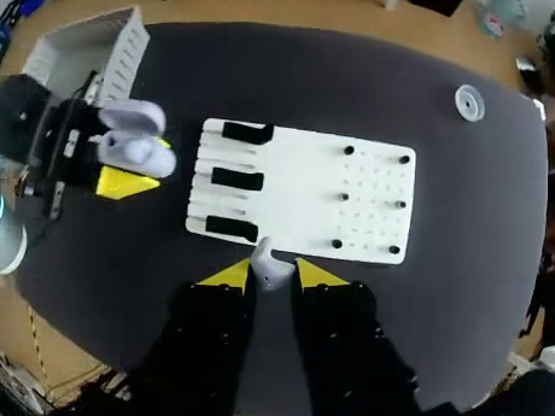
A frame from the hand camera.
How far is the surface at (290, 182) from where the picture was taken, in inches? 12.7 in
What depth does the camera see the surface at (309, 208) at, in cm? 32.2 cm
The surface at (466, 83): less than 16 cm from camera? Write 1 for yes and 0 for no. 0
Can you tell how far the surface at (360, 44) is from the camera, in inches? 12.8 in
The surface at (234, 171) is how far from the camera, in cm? 30.3 cm
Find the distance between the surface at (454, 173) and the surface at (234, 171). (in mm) 319 mm
